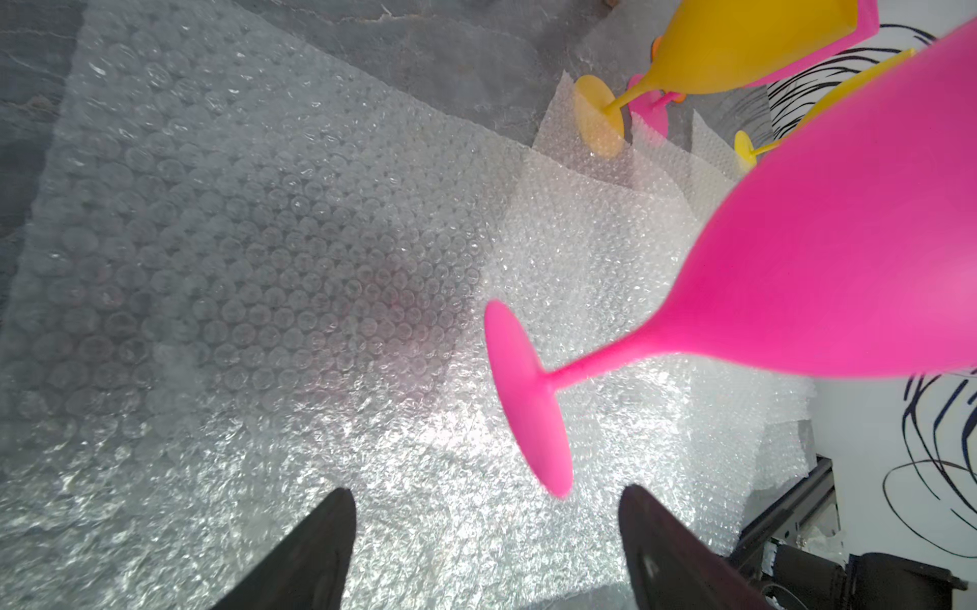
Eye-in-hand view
- the bubble wrap tube near (280, 232) target offset from the gripper tips (meters; positive means left and up and forward): +0.103, +0.042, +0.106
